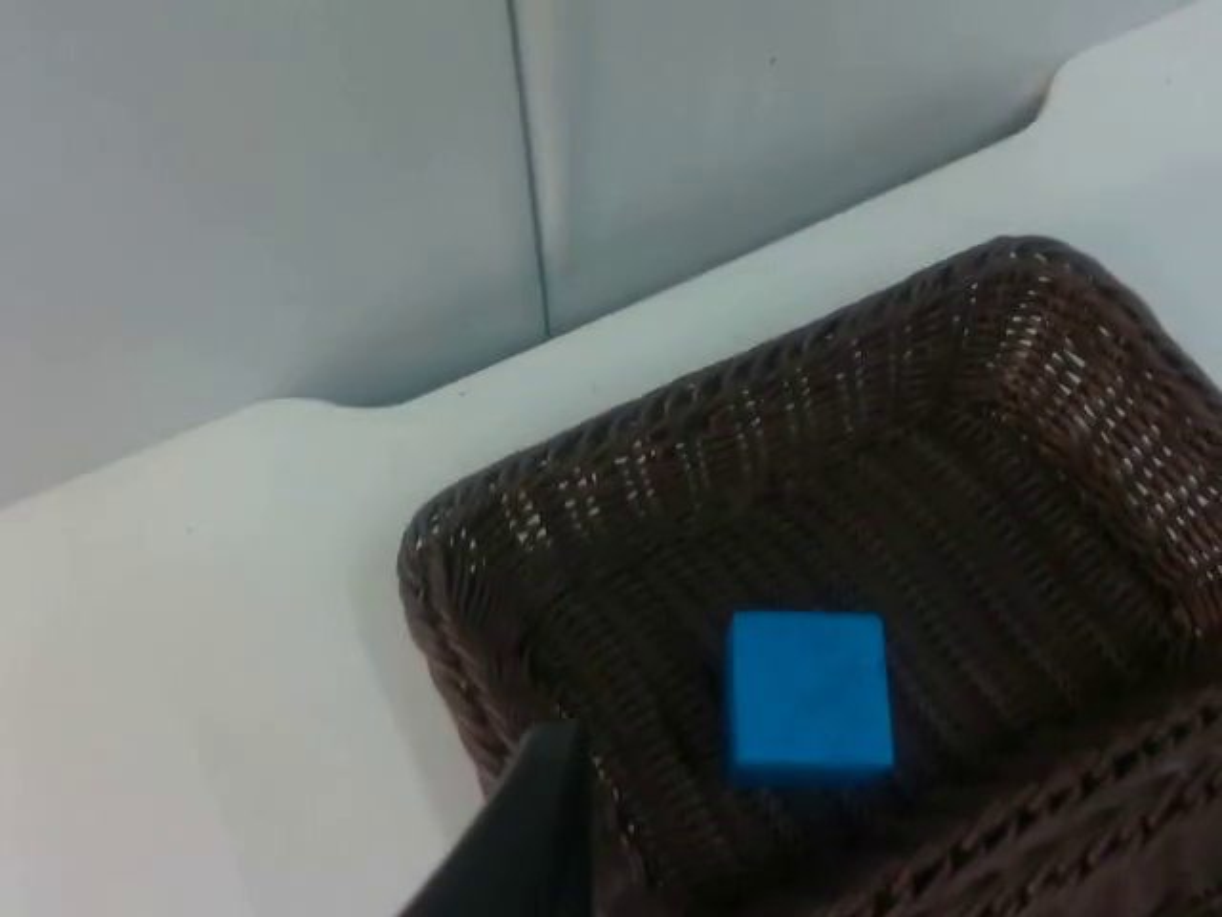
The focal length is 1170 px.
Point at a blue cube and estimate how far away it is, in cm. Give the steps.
Position in the image: (808, 707)
Opposite edges: (810, 612), (810, 782)
Apparent size = 782 - 612 = 170 px
Actual size ≈ 5.4 cm
Distance = focal length · actual size / apparent size = 1170 · 5.4 / 170 = 37.2 cm
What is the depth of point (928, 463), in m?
0.471
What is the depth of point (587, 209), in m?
0.507
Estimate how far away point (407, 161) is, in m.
0.435
